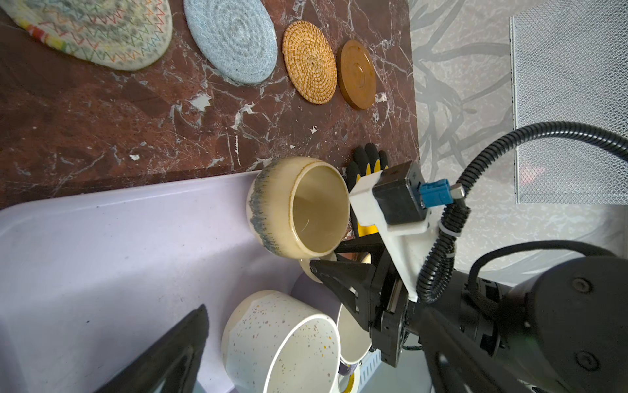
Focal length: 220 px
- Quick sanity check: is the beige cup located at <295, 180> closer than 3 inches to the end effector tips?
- No.
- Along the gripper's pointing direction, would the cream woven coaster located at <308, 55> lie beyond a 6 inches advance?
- Yes.
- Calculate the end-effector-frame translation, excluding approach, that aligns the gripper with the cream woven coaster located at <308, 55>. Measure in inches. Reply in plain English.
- Adjust 0.1 inches left and 4.5 inches up.
